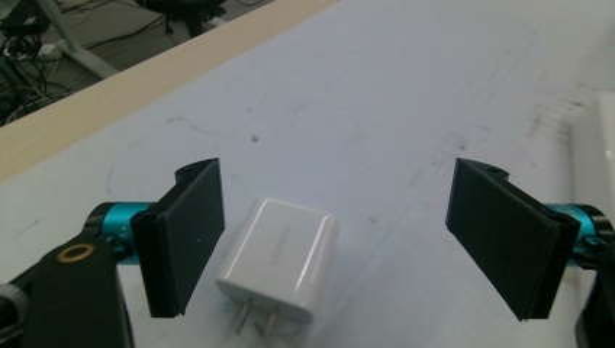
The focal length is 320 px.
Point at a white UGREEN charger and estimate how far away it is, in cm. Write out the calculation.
Location: (276, 263)
Opposite edges: (227, 258), (321, 284)
Size in pixels = √((321 − 227)² + (284 − 258)²) = 98 px
Real size ≈ 4.3 cm
Depth = focal length × real size ÷ size in pixels = 320 × 4.3 ÷ 98 = 14.0 cm
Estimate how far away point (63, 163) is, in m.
0.200
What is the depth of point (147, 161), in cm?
20.4
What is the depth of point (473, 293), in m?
0.161
